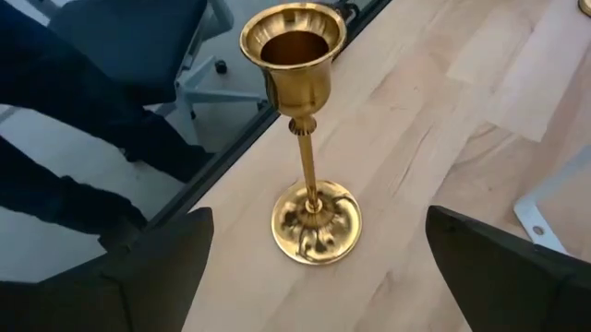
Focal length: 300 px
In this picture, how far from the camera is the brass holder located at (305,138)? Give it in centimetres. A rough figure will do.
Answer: 13 centimetres
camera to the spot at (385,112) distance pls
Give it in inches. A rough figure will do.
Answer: 11 inches
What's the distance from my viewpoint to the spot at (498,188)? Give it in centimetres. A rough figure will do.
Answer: 22 centimetres
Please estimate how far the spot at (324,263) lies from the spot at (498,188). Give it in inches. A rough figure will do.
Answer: 6 inches
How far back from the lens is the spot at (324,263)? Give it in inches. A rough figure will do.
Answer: 8 inches
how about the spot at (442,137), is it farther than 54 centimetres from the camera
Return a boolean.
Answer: false
